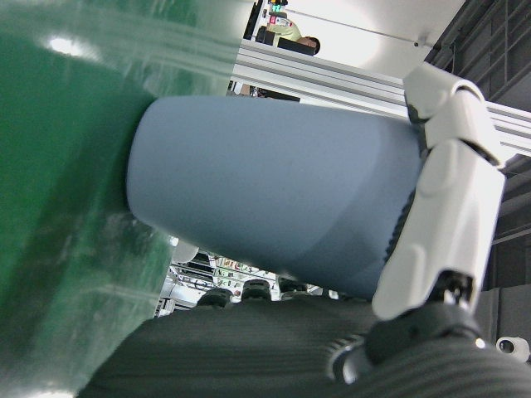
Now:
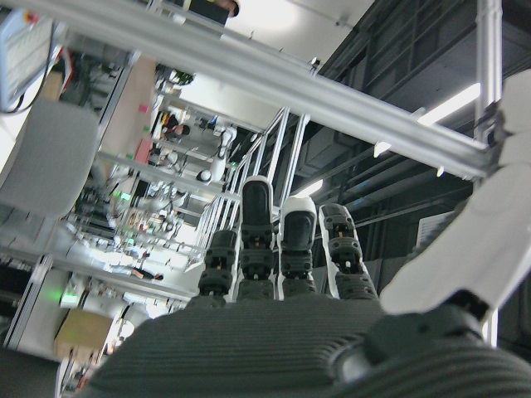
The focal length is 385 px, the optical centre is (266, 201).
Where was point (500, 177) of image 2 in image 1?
moved
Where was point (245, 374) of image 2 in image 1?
on the gripper
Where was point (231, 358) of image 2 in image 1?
on the gripper
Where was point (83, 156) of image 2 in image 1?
hidden
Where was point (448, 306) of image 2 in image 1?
on the gripper
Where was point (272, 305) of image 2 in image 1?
on the gripper
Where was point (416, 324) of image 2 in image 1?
on the gripper
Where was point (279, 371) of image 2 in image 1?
on the gripper
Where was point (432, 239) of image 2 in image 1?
on the gripper
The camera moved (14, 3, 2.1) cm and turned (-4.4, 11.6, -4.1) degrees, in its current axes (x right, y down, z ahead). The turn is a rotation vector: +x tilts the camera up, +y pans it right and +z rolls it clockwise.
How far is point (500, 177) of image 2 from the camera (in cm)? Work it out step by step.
Same point in image 1: it moved, so can't triangulate
Estimated depth ≈ 11.7 cm
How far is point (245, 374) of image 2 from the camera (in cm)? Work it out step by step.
Same point in image 1: it moves with the camera, so can't triangulate
Estimated depth ≈ 9.5 cm
